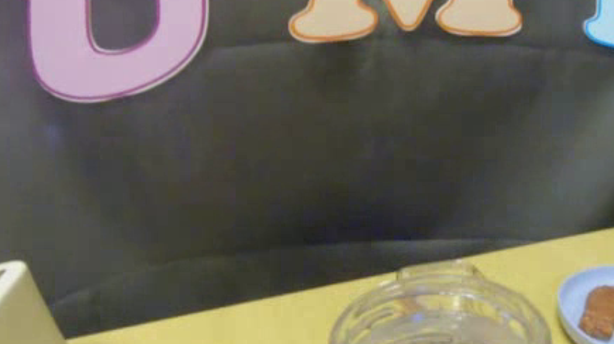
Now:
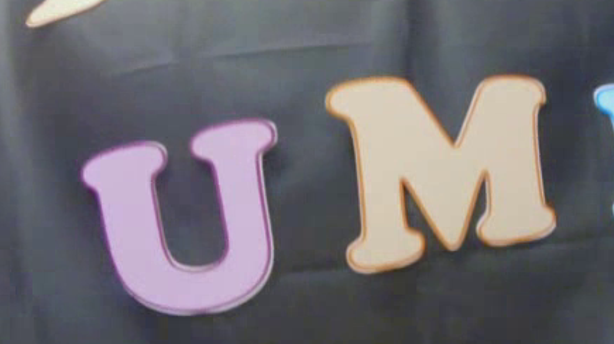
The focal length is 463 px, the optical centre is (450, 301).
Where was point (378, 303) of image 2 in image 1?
[318, 85]
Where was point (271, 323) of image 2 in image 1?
[194, 107]
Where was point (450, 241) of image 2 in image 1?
[406, 22]
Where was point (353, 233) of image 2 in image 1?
[299, 5]
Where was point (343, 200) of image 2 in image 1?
out of view
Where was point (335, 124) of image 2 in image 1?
out of view
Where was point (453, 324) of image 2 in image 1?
[398, 115]
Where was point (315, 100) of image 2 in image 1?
out of view
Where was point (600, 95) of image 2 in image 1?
out of view
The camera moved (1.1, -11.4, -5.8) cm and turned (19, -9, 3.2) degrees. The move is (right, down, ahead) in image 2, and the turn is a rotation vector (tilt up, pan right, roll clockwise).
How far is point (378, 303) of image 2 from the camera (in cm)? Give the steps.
Same point in image 1: (318, 85)
Lens distortion: too large to triangulate
Depth ≈ 61.3 cm
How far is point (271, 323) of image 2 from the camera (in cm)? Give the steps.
Same point in image 1: (194, 107)
Lens distortion: too large to triangulate
Depth ≈ 57.4 cm
